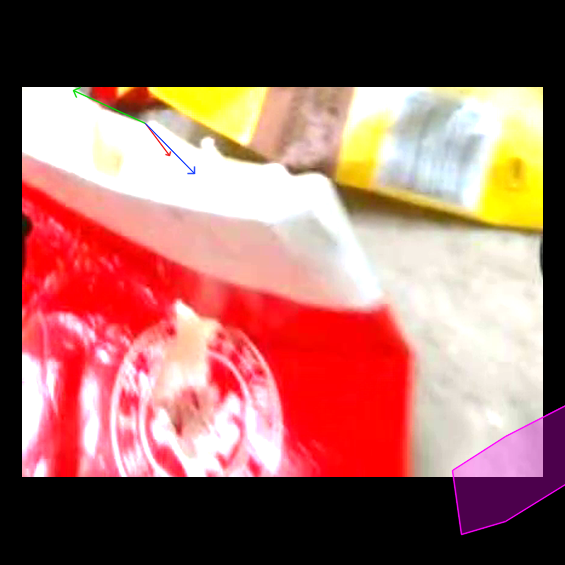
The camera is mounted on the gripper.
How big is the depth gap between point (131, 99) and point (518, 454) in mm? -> I'd say 28 mm.
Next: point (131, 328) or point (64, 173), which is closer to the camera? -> The nearer one is point (64, 173).
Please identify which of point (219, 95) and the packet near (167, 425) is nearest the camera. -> the packet near (167, 425)
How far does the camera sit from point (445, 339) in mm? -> That's 179 mm.
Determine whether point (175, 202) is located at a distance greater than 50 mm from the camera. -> yes
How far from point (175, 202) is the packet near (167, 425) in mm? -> Roughly 45 mm in a straight line.
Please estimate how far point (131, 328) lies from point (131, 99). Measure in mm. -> Straight line: 69 mm.
